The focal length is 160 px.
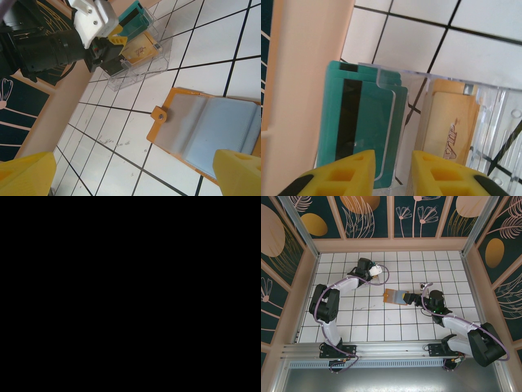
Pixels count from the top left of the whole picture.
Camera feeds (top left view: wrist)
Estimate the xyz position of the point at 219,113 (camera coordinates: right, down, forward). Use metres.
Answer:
(0.112, 0.018, 0.201)

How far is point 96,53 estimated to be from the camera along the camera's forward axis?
0.945 ft

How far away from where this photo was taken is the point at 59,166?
1.778 ft

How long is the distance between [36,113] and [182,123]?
25.07 inches

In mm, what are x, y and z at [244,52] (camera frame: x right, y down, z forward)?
(163, -67, 228)

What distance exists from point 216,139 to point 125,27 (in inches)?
11.72

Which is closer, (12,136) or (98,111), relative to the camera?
(98,111)

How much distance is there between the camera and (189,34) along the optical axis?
0.342 m

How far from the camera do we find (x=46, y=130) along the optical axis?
68.7cm

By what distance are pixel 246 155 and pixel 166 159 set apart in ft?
0.576

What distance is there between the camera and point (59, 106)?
0.712 meters

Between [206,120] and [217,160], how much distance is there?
137 millimetres

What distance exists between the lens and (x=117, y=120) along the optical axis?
0.398 meters

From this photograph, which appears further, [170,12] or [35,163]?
[170,12]

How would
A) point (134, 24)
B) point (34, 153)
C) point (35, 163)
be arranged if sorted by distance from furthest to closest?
point (34, 153) > point (134, 24) > point (35, 163)

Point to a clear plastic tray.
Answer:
[141, 65]

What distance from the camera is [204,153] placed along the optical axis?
0.194 metres

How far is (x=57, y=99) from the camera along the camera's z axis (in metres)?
0.709
